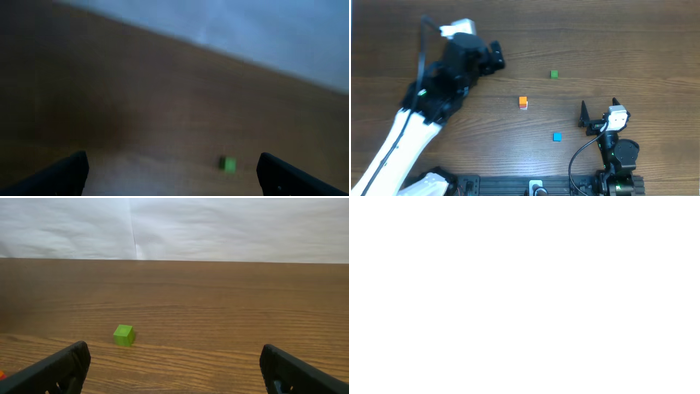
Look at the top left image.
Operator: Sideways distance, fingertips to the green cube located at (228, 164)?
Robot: right: 12.2cm
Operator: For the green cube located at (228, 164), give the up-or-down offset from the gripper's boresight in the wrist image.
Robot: down: 25.5cm
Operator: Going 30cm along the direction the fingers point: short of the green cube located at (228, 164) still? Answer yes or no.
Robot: no
